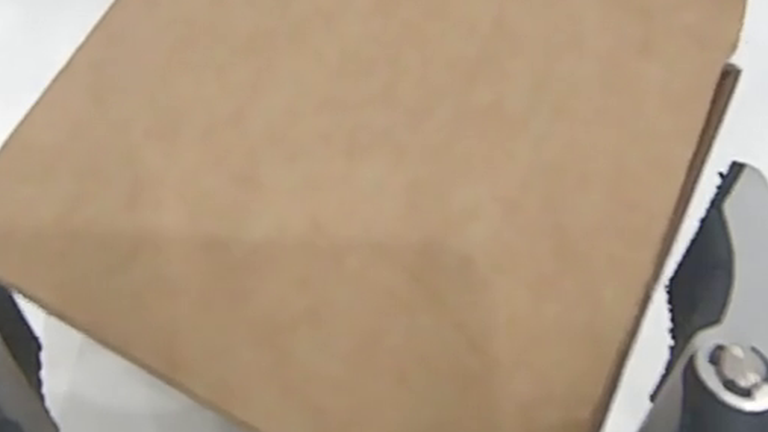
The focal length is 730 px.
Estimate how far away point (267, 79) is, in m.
0.103
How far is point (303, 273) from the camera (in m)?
0.092
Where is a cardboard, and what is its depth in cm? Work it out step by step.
Position in the image: (367, 170)
Edges: (103, 18), (652, 292)
Size in the image = √((652 − 103)² + (292 − 18)²) = 614 px
Real size ≈ 8.6 cm
Depth = focal length × real size / size in the image = 730 × 8.6 / 614 = 10.2 cm
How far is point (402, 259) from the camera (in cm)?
9.5
